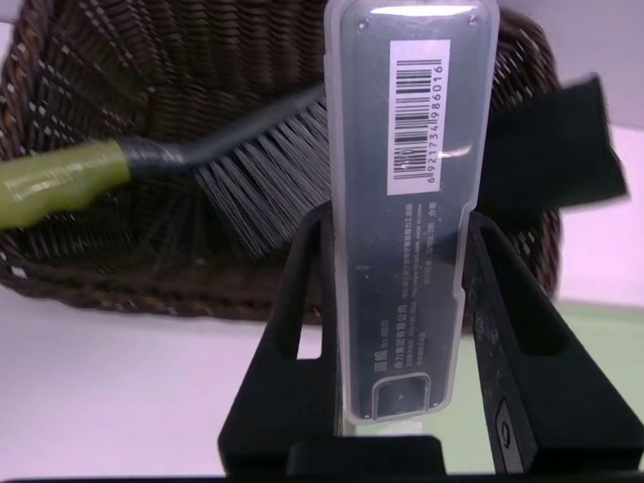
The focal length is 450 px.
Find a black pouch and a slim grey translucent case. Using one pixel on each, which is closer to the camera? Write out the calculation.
Black pouch: pixel (545, 156), depth ≈ 23.1 cm
Slim grey translucent case: pixel (410, 192), depth ≈ 12.5 cm
Compare the depths: 12.5 < 23.1
Closer: slim grey translucent case
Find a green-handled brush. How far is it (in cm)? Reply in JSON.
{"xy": [46, 184], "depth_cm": 20.6}
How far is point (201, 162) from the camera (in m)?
0.255
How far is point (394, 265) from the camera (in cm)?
13.5
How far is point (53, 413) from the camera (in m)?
0.290
